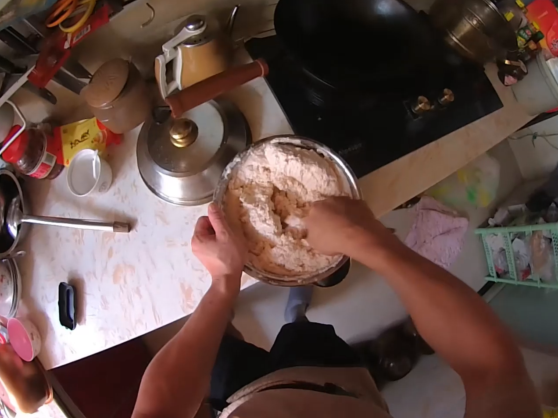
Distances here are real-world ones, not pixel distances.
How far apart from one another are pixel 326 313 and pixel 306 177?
923mm

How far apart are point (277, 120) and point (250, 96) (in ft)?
0.268

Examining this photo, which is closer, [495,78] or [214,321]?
[214,321]

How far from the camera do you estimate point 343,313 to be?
1149 mm

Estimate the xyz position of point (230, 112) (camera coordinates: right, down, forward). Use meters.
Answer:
(-0.102, -0.200, 0.535)

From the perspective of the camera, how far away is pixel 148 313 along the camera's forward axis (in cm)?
48.3

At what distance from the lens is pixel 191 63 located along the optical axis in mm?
459

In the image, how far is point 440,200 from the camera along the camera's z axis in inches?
47.05

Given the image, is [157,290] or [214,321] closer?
[214,321]

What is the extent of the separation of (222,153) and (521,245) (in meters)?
1.184

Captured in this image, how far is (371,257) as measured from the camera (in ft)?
0.894

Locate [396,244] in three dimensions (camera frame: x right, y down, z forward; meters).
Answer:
(0.124, 0.038, 0.266)

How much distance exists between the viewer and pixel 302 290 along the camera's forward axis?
117.2 cm

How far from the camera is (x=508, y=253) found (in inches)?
34.53

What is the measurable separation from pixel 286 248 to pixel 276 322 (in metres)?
0.886

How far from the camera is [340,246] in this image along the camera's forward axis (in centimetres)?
30.5

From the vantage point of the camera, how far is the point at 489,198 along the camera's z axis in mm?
884

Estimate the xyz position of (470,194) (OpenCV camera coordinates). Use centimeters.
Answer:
(79.3, -6.3, 91.9)

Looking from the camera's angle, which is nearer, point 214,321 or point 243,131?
point 214,321

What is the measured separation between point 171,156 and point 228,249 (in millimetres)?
284

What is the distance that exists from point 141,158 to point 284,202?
0.293 meters
